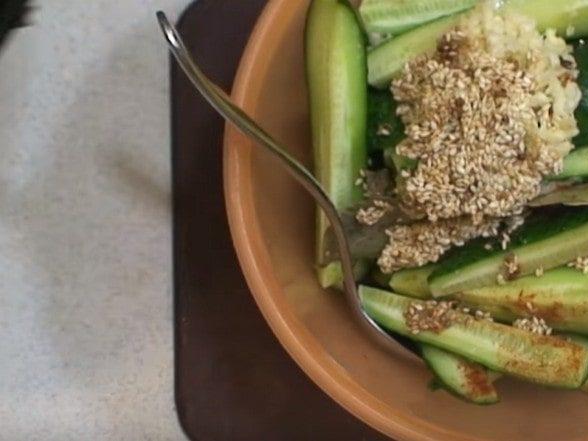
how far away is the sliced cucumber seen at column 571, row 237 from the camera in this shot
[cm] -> Roughly 57.1 centimetres.
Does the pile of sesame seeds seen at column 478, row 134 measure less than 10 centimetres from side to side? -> Yes.
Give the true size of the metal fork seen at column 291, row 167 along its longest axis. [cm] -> Roughly 16.6 centimetres.
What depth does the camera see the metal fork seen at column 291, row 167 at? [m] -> Roughly 0.539 metres.
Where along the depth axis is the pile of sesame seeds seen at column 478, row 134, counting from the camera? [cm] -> Roughly 55.2 centimetres.
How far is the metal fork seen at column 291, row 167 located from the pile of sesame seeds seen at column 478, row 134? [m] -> Roughly 0.076 metres.
